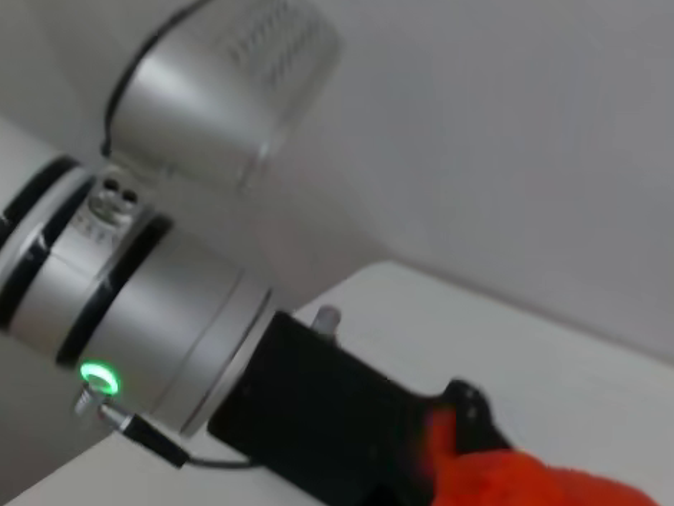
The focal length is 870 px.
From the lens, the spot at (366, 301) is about 763 millimetres away.
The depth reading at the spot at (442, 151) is 630 millimetres.
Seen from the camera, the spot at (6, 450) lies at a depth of 1432 millimetres.
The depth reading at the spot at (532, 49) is 498 millimetres.
